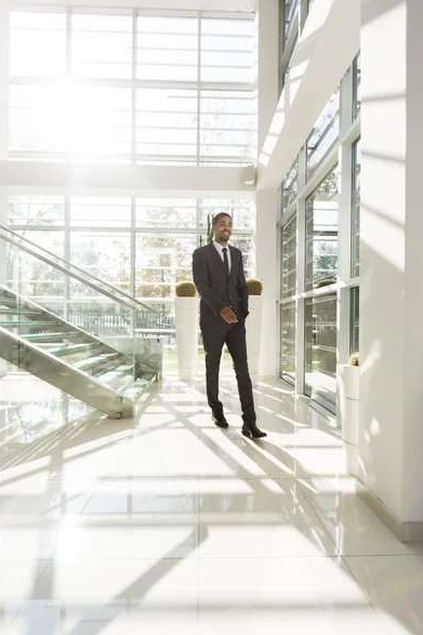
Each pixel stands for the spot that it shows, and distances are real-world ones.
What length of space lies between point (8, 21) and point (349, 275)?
899cm

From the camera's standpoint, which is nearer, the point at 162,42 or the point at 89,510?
the point at 89,510

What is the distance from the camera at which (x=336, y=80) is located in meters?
3.98

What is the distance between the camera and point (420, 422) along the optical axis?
1880 millimetres

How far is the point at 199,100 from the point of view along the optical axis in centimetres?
888

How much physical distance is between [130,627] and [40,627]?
262mm

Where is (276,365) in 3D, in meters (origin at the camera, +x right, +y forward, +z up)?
(1.06, 7.38, -0.78)

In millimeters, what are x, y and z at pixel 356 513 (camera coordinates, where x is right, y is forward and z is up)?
(680, 2119, -919)

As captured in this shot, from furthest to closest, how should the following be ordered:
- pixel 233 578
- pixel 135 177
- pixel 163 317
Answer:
pixel 163 317
pixel 135 177
pixel 233 578

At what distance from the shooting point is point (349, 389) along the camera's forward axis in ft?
8.59

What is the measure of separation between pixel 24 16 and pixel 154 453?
31.5ft

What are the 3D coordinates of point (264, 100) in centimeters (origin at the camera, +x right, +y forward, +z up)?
(86, 740, 354)

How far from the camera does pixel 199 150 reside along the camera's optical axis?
8.93 m

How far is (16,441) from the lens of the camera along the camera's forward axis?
3375 mm

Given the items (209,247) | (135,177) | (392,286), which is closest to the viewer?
(392,286)

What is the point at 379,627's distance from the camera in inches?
51.7

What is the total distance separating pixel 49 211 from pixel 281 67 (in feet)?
16.0

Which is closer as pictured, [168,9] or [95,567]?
[95,567]

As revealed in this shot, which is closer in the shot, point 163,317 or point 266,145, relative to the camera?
point 266,145

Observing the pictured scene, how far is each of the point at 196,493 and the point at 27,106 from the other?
898 centimetres

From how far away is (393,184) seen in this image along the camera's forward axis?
2.02 metres

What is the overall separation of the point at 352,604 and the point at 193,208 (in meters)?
7.98

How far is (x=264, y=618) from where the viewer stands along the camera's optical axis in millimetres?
1361
